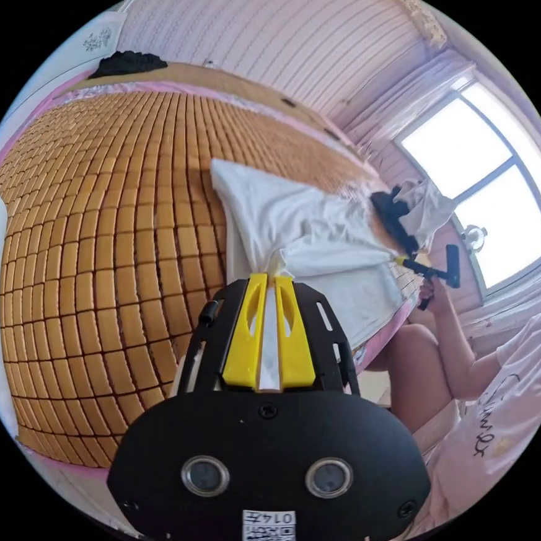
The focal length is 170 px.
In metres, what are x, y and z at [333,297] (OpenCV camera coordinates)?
(0.101, 0.044, 0.267)

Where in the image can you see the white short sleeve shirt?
(297,218)

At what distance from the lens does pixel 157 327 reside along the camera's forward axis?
0.454ft

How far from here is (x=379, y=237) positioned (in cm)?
51.5

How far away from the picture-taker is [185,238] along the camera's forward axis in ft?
0.614

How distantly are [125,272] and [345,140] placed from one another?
175.1 cm

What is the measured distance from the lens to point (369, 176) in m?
0.957

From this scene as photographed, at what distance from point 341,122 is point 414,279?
2.099m

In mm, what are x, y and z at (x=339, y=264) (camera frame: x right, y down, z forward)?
(116, -11, 282)

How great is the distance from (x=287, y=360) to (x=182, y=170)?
0.946 feet

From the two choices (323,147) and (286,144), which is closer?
(286,144)

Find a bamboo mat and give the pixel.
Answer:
(111, 230)

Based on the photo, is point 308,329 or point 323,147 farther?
point 323,147

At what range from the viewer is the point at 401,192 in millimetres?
591

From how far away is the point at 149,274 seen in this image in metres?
0.153

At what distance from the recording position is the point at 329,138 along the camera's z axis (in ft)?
2.936

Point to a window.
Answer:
[477,181]

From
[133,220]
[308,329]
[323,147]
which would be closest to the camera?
[308,329]

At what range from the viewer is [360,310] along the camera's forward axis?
293mm

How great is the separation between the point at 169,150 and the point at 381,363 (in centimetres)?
76.9
